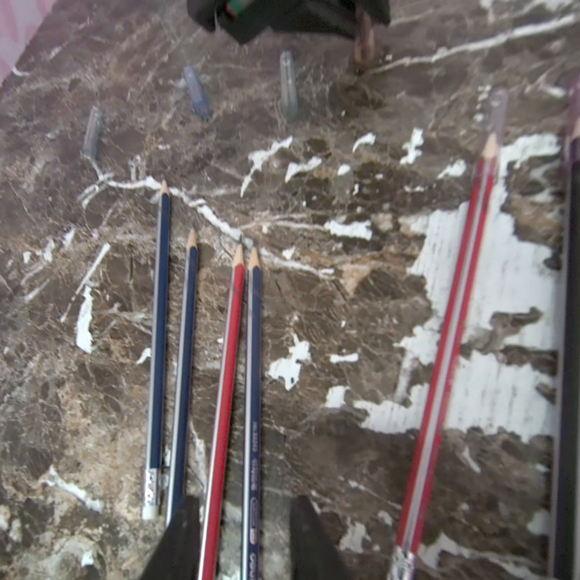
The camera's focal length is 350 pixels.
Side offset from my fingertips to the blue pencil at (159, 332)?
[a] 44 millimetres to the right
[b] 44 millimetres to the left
[b] 44 millimetres to the left

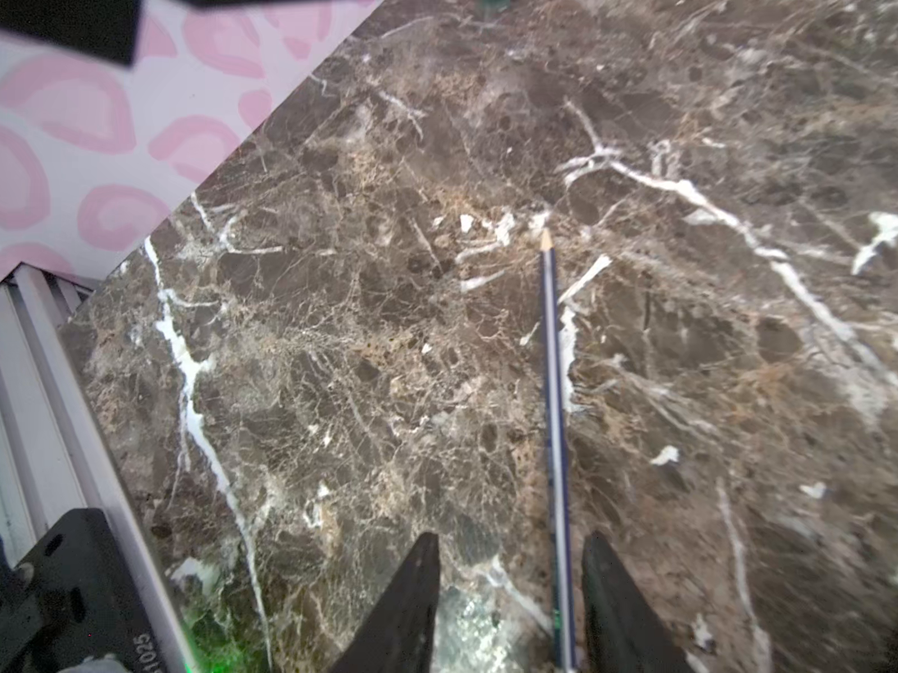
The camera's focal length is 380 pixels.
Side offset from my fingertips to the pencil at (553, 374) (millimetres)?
19 millimetres to the right

